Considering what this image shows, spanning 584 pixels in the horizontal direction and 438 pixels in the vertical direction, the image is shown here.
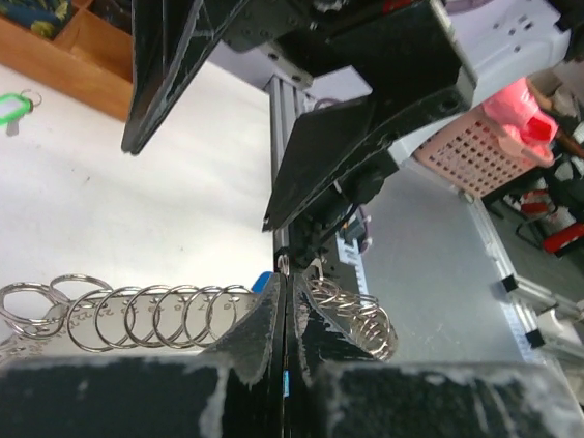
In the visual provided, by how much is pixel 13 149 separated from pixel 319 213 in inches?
12.67

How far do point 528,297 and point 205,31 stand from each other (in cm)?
81.8

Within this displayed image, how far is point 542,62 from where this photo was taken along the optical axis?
0.390 meters

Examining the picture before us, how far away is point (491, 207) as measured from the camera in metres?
3.175

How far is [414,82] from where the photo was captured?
19.8 centimetres

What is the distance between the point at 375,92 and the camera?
0.699ft

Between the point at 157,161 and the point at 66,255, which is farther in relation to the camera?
the point at 157,161

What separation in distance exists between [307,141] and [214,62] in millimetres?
527

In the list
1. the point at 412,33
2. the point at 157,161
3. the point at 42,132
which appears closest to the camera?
the point at 412,33

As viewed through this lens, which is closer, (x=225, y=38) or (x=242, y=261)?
(x=225, y=38)

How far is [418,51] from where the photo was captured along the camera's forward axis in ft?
0.601

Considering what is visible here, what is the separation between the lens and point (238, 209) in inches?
18.67

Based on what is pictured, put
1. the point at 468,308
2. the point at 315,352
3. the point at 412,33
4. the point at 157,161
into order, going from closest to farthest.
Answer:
the point at 315,352
the point at 412,33
the point at 157,161
the point at 468,308

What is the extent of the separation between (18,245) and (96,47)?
10.68 inches

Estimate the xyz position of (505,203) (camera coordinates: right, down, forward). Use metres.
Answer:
(1.833, -0.132, 3.450)

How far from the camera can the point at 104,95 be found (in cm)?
42.3

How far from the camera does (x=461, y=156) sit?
33.61 inches

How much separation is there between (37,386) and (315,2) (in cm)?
19.3

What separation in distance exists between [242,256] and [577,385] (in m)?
0.675

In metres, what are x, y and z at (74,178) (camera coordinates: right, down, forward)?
(-0.201, -0.037, 0.370)

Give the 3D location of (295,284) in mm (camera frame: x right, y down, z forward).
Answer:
(1, 21, 127)

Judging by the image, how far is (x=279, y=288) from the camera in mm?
123

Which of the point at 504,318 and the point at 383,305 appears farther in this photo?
the point at 504,318
